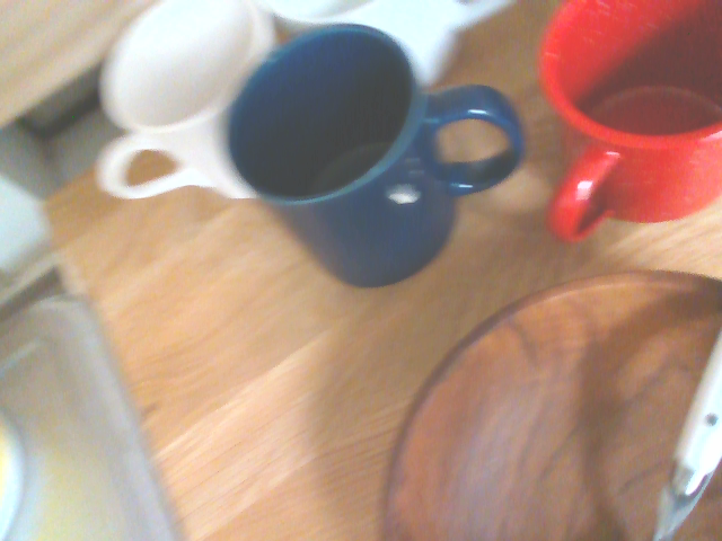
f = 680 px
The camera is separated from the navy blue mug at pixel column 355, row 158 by 14 in.
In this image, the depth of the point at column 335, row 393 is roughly 13 in.
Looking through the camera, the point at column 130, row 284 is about 16 in away.
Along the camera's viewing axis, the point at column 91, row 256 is 16 in out.
